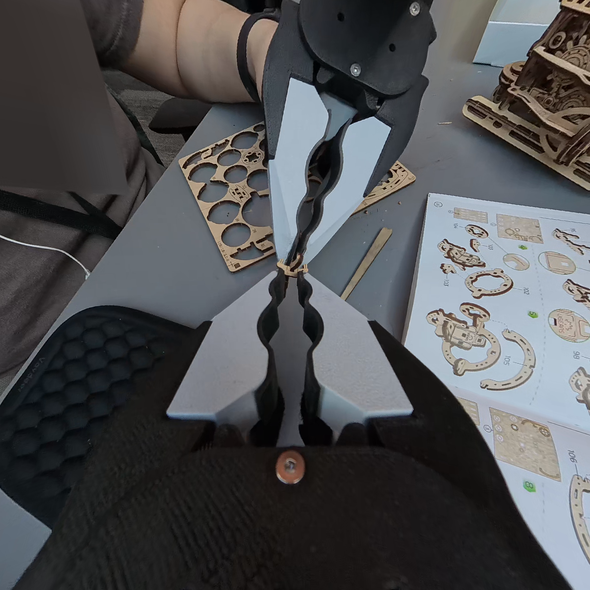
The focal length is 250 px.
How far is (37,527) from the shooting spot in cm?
14.9

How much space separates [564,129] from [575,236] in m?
0.076

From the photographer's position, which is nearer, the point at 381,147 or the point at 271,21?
the point at 381,147

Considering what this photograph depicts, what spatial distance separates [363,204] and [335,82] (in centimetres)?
9.4

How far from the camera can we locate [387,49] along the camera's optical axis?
5.13 inches

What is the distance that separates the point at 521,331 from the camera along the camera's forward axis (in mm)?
144

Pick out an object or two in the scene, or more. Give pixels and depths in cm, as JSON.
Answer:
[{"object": "grey table", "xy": [153, 265], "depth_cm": 22.2}, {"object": "built wooden model", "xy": [536, 112], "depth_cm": 18.6}, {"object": "punched plywood sheet", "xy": [230, 198], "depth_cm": 23.7}]

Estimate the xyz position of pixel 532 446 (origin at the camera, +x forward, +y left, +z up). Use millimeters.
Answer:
(127, -121, -78)

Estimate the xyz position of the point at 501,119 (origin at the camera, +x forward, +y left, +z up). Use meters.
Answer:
(0.209, -0.175, 0.149)

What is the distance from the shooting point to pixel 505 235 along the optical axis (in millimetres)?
181

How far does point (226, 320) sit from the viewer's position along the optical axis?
3.78 inches

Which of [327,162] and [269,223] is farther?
[269,223]

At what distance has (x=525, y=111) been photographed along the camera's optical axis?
213 millimetres

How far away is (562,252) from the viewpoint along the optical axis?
0.168 meters

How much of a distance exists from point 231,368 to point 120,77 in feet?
9.252

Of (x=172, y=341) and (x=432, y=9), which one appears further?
(x=432, y=9)

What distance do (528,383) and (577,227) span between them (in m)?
0.130

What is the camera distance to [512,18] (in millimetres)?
299
